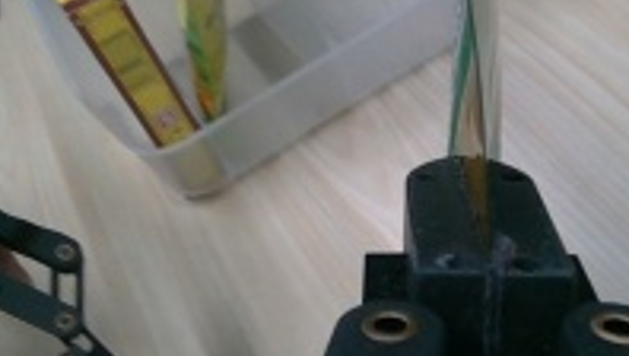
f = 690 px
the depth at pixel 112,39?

30.8 cm.

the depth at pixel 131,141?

34.5 cm.

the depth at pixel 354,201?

35.6 cm.

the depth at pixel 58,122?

46.2 cm.

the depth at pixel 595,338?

6.6 cm.

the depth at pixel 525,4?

41.0 cm.

